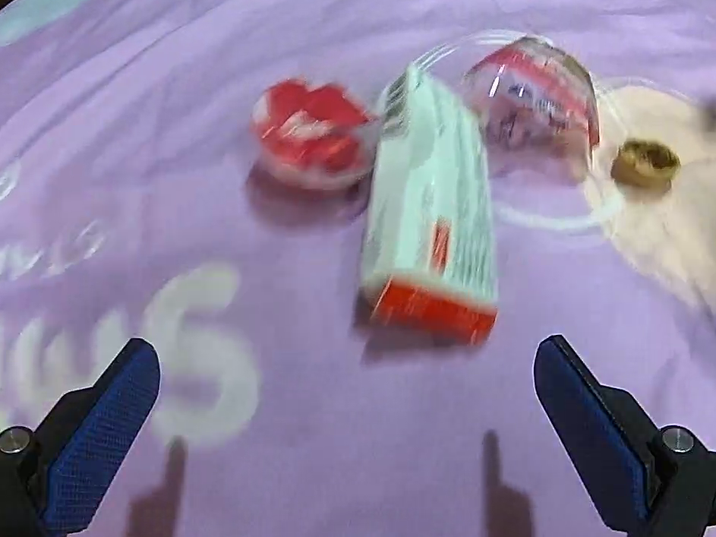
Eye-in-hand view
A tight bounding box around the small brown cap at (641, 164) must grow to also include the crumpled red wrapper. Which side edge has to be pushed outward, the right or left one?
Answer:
left
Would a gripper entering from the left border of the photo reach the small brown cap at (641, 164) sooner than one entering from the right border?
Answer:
no
